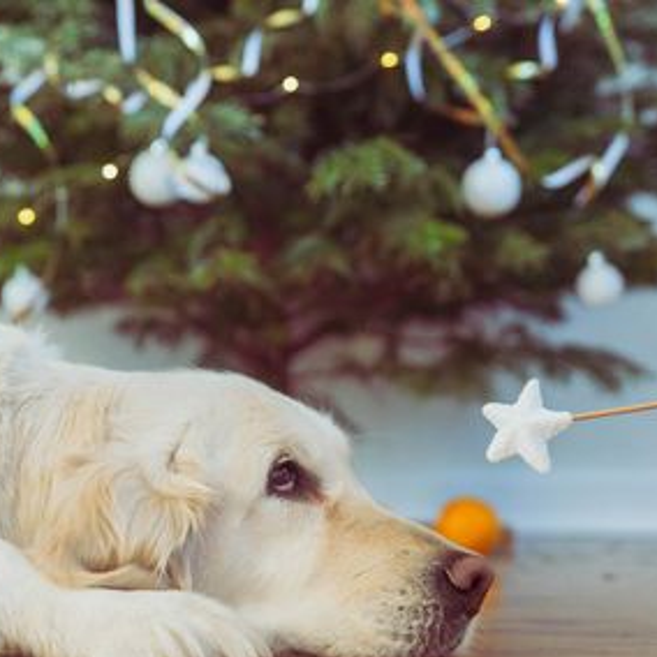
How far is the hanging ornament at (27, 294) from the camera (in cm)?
413.7
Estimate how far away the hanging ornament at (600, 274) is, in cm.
405.5
